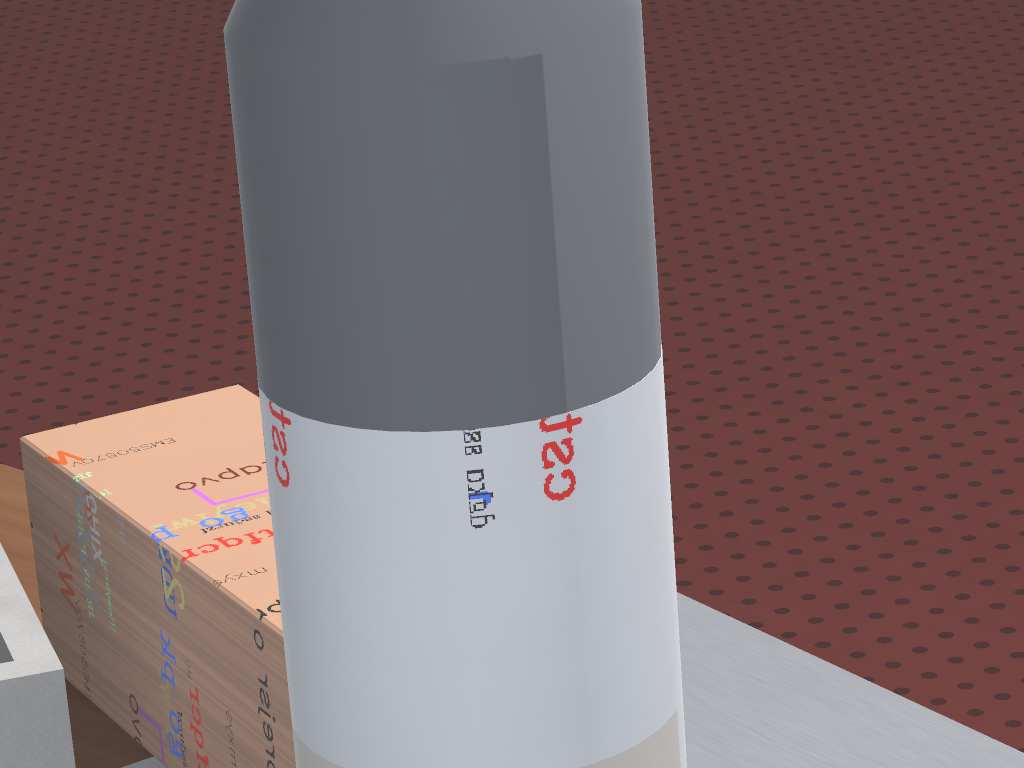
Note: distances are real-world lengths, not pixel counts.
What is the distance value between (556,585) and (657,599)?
0.107ft

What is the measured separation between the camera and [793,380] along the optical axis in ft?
11.700

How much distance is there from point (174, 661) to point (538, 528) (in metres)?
0.211

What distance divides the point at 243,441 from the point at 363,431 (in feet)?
0.817

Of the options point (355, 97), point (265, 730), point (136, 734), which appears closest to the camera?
point (355, 97)

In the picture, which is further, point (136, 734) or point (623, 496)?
point (136, 734)

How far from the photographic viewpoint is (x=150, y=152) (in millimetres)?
4531

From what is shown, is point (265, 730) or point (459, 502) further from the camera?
point (265, 730)

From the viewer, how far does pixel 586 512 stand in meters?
0.756

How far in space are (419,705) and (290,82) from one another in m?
0.137

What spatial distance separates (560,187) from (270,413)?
0.085 meters

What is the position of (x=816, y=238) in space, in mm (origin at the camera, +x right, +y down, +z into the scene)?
(338, -162, 3999)

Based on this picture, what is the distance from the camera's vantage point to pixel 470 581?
75.2 centimetres

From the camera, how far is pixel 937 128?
438.3 cm

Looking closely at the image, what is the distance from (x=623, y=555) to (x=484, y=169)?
0.311 feet

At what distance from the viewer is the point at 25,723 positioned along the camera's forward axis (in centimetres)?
84.1

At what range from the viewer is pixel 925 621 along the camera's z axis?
9.802ft

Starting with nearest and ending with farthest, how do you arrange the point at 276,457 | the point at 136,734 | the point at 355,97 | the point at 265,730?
the point at 355,97 < the point at 276,457 < the point at 265,730 < the point at 136,734

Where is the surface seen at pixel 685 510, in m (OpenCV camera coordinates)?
(0.157, 0.115, 3.259)

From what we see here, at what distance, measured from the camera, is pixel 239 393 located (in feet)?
3.375

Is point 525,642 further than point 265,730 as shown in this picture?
No

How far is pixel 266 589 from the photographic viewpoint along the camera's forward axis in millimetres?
890

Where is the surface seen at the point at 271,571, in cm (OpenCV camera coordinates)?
(-6.0, 4.7, 90.1)
